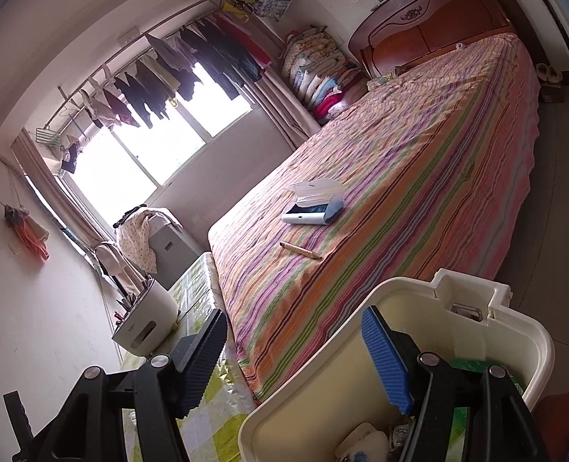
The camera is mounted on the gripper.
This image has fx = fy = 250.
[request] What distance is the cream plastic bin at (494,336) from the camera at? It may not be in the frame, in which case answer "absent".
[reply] Around 12.3 cm.
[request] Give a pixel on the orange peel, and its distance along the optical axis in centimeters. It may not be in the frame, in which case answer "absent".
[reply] absent
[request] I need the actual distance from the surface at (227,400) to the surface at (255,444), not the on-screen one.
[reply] Around 8.1 cm.
